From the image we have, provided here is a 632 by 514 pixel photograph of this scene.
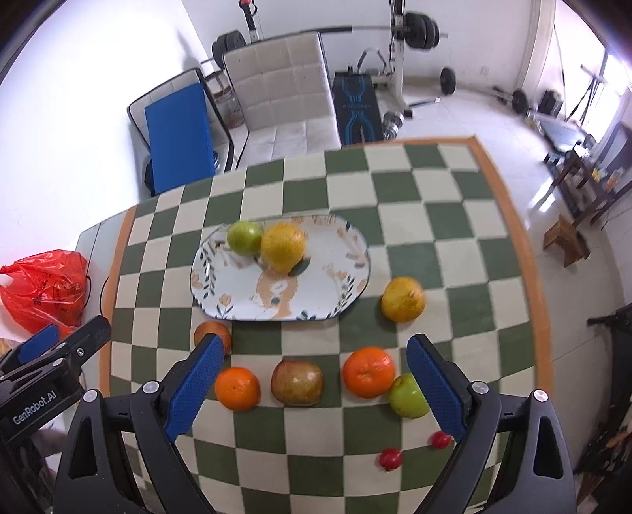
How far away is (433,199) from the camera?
14.52 inches

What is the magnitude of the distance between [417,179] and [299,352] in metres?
0.348

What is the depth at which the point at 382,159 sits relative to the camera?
414mm

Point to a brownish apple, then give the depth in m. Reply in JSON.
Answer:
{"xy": [297, 382], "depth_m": 0.258}

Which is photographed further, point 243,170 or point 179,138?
point 179,138

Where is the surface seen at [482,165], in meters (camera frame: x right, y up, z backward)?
(0.347, 0.213, -0.379)

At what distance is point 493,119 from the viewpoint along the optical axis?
4.530ft

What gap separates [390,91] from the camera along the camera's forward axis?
1.582 m

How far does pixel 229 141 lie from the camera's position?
3.192ft

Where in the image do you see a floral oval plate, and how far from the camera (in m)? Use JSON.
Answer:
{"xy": [319, 292], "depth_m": 0.335}

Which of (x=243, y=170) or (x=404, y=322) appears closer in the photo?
(x=404, y=322)

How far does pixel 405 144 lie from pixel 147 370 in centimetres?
65.8

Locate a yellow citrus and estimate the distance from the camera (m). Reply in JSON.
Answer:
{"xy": [283, 247], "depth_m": 0.310}

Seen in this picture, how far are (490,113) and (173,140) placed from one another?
95.24 inches

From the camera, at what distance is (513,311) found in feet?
0.921

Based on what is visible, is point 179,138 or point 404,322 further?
point 179,138

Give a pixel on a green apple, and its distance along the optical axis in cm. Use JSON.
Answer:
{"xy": [245, 237], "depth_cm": 32.8}

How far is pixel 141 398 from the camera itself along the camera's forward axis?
0.200ft

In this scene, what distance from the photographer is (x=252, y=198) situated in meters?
0.426

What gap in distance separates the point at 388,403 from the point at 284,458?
0.549 feet

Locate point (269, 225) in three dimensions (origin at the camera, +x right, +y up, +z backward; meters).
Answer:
(-0.069, 0.067, -0.371)
